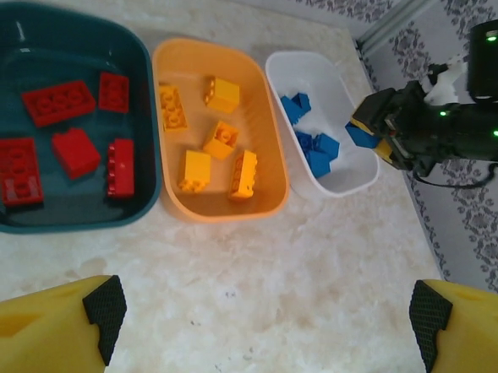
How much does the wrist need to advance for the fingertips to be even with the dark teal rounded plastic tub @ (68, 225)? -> ~6.7 in.
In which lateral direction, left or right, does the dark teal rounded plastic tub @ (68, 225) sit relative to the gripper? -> Left.
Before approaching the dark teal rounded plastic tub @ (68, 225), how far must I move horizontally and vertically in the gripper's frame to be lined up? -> Left 6.9 in / down 3.8 in.
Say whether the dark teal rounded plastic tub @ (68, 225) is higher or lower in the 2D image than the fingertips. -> Higher.
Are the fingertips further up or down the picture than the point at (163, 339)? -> Up.
